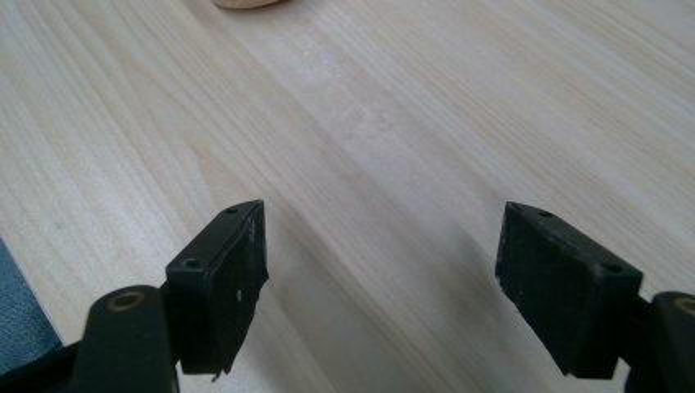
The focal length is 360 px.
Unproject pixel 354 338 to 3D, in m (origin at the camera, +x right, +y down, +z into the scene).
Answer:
(0.002, 0.044, 0.111)

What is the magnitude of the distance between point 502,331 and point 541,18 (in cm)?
11.9

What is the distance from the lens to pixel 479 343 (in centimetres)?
11.0

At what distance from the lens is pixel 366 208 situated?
0.121 metres

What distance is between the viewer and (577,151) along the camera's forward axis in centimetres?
12.7

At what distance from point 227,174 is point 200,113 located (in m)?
0.027

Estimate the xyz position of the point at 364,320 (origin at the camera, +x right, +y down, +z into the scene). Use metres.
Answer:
(0.006, 0.039, 0.112)

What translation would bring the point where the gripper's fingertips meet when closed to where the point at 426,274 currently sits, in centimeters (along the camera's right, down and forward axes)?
(1.7, 1.9, 0.2)

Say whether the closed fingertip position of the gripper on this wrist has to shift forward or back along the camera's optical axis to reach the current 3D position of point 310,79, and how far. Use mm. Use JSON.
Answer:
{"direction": "forward", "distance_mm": 22}

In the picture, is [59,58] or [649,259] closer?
[649,259]

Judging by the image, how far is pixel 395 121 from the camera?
12.8cm

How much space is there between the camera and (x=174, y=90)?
0.444 feet

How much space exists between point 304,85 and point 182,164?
5.3 cm

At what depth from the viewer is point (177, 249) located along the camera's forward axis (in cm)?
11.9

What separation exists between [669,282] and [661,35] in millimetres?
96

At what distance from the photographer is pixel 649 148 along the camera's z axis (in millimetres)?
128

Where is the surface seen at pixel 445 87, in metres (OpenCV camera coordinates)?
(0.036, -0.040, 0.131)

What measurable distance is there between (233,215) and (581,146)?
0.399 feet

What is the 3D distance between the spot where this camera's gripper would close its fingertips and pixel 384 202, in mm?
10

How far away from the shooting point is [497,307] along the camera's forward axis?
113 millimetres

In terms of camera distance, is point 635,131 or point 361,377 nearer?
point 361,377

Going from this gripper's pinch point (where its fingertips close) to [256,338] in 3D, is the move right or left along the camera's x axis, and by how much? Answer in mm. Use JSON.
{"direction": "left", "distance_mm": 37}

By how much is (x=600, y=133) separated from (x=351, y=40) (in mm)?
99

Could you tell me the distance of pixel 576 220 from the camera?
0.396 feet
